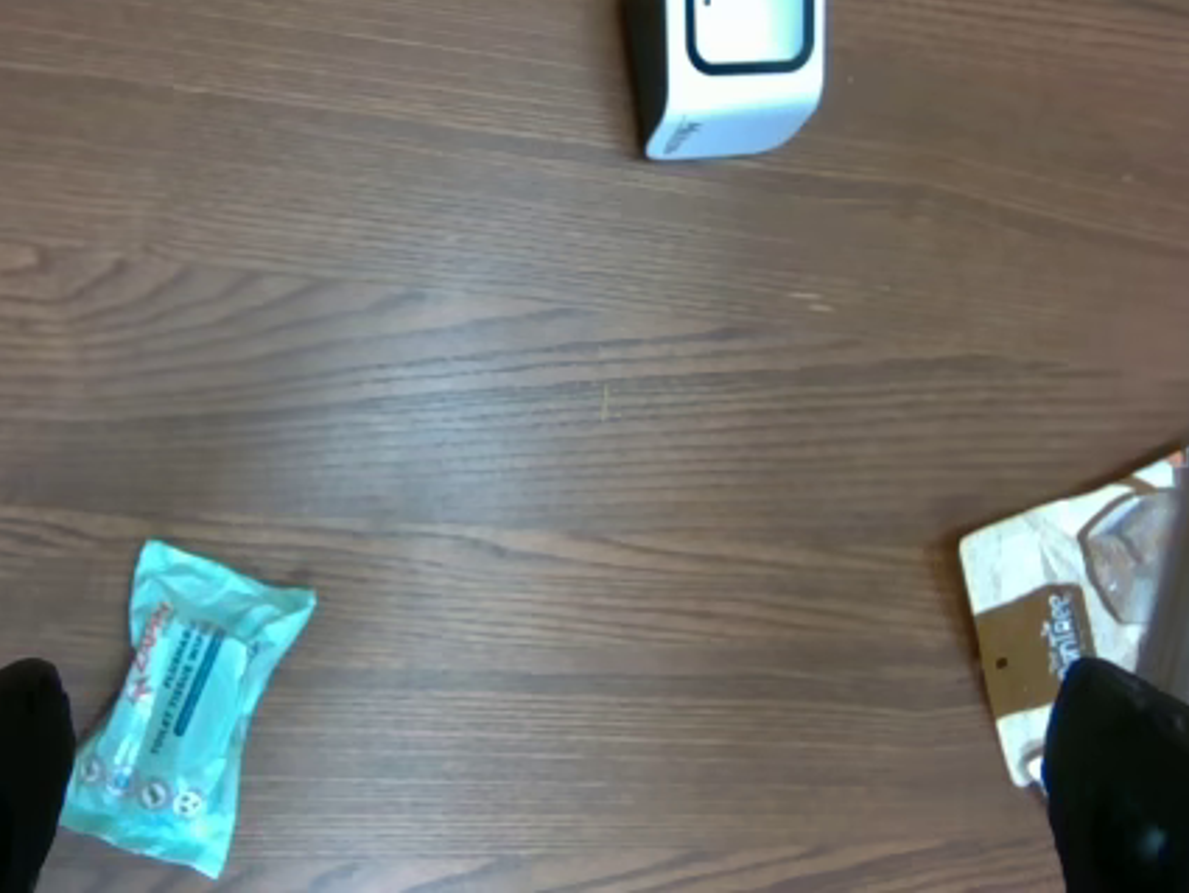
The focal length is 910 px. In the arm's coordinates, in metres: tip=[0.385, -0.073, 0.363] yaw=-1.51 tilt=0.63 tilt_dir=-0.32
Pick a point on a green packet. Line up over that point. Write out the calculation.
Green packet: at (216, 625)
Spot straight below the gripper: (336, 550)
Offset right in the picture ≈ -0.053 m
Offset up in the picture ≈ -0.034 m
Picture right, in the arm's axes = (cos(yaw), sin(yaw)) = (cos(-1.51), sin(-1.51)) = (0.061, -0.998)
Picture up, in the arm's axes = (-sin(yaw), cos(yaw)) = (0.998, 0.061)
Move = offset right * picture right + offset up * picture up = -0.053 * (0.061, -0.998) + (-0.034) * (0.998, 0.061) = (-0.037, 0.051) m
New position = tip + move = (0.385, -0.073) + (-0.037, 0.051) = (0.348, -0.022) m
Distance to move = sqrt((-0.037)^2 + 0.051^2) = 0.063 m
Lined up to begin with (within 0.02 m)? 0.063 >= 0.02, so no
